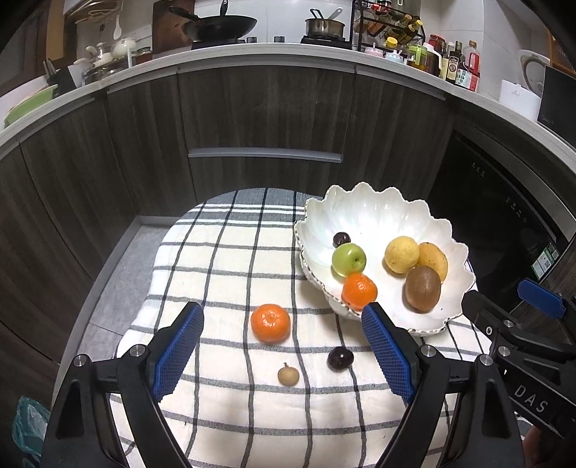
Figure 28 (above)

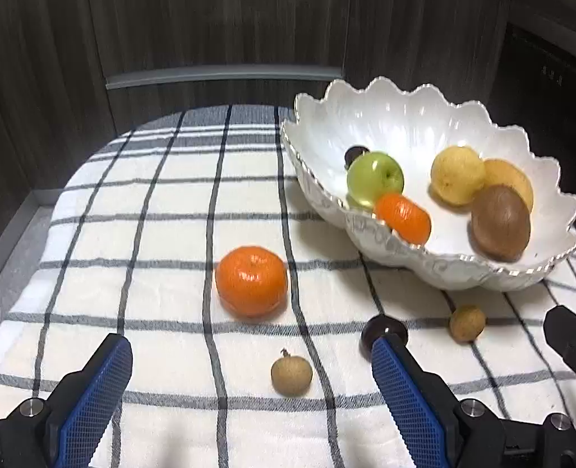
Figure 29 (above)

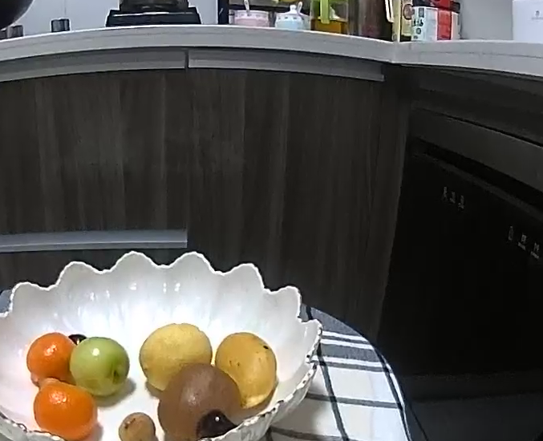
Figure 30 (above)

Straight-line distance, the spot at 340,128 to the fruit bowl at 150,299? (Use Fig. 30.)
22.5 inches

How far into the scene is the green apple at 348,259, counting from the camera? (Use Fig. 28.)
11.7 inches

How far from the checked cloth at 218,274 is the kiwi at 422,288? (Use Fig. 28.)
11.5 inches

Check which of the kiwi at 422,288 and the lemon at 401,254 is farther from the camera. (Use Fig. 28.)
the lemon

